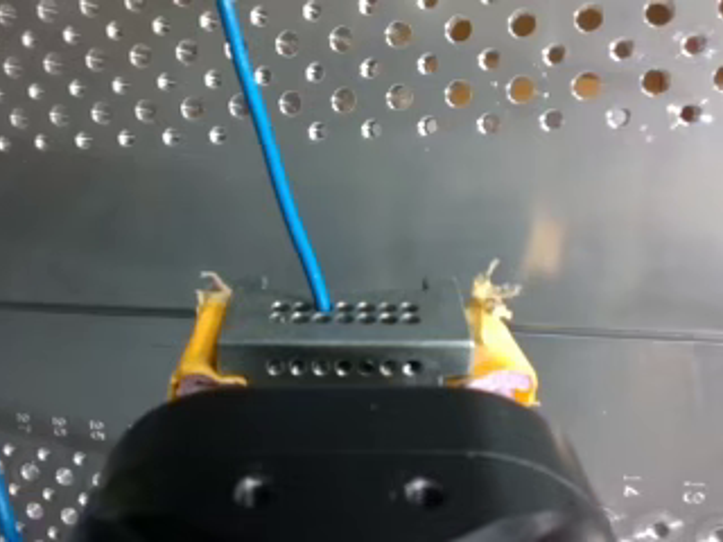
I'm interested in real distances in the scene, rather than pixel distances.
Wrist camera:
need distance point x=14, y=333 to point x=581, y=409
roughly 24.2 cm
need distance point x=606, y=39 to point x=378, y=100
roughly 7.4 cm
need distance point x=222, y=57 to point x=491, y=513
roughly 21.6 cm
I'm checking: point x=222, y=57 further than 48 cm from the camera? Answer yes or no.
No
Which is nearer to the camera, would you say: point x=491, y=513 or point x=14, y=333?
Point x=491, y=513 is nearer the lens.
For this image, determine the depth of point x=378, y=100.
Depth: 23.6 cm.
